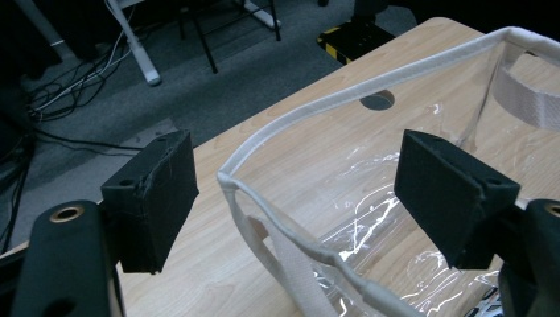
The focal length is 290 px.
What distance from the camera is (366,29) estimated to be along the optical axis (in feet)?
4.51

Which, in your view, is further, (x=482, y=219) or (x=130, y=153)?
(x=130, y=153)

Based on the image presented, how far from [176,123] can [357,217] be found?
1168 mm

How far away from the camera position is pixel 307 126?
39.3 cm

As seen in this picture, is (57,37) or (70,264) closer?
(70,264)

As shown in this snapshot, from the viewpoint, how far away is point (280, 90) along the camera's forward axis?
1360 millimetres

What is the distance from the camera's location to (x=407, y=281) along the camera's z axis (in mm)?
271

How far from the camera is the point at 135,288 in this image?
0.29m

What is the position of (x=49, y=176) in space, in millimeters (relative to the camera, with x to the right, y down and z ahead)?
(-975, 74, 1201)

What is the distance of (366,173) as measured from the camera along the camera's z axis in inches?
13.45

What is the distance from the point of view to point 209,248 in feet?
1.00

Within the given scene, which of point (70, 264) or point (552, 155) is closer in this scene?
point (70, 264)

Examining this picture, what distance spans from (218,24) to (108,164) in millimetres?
1036

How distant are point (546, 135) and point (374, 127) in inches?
8.22

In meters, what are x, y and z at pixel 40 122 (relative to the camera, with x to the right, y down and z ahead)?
(-1.181, -0.180, 1.399)

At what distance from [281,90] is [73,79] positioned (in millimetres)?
1181

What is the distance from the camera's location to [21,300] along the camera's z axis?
4.7cm
